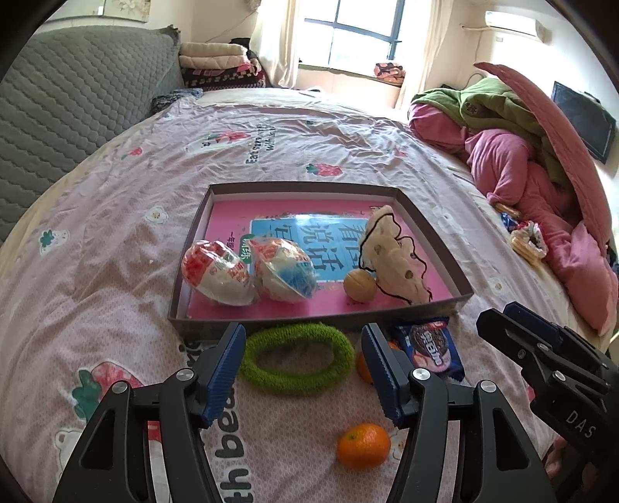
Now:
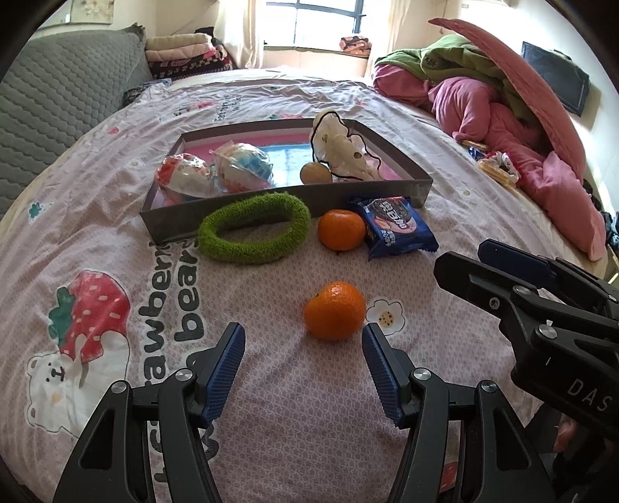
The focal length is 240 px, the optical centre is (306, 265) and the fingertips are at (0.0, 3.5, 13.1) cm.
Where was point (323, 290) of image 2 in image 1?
[355, 427]
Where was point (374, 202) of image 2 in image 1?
[416, 333]
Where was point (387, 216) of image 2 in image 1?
[426, 350]
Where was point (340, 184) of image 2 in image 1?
[386, 309]
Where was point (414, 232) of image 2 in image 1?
[447, 369]
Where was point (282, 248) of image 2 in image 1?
[324, 389]
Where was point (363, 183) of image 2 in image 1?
[409, 307]
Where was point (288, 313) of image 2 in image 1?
[322, 441]
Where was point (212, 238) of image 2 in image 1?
[252, 370]
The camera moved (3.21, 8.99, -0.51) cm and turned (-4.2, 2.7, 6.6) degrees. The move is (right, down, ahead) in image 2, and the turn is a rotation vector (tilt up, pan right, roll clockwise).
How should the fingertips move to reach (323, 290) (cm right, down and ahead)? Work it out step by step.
In image 1: (355, 427)
Lens distortion: too large to triangulate
Estimated depth ~ 15.2 cm
Right of the camera = (x - centre x) * depth / focal length = (323 - 306) * 15.2 / 240 = 1.1 cm
Down from the camera = (y - centre y) * depth / focal length = (290 - 265) * 15.2 / 240 = 1.6 cm
Offset = (right, down, depth) - fingertips = (1.1, 1.6, 15.2) - (0.0, 3.5, 13.1) = (1.1, -1.9, 2.1) cm
Between the fingers? no
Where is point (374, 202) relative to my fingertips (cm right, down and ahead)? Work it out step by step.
In image 1: (416, 333)
Lens distortion: too large to triangulate
Estimated depth ~ 20.1 cm
Right of the camera ~ 6.1 cm
Down from the camera ~ -5.6 cm
Offset = (right, down, depth) - fingertips = (6.1, -5.6, 20.1) - (0.0, 3.5, 13.1) = (6.1, -9.1, 7.0) cm
Between the fingers? no
